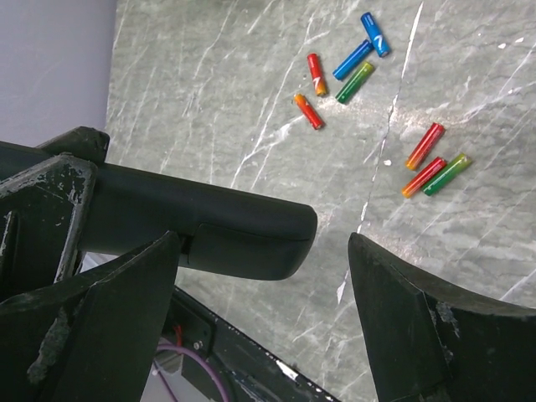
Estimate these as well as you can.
Checking alignment with the red battery at (321,90): does the arm go left or right?
right

Need depth of the red battery at (321,90) from the camera. Answer in cm. Just the number.
33.1

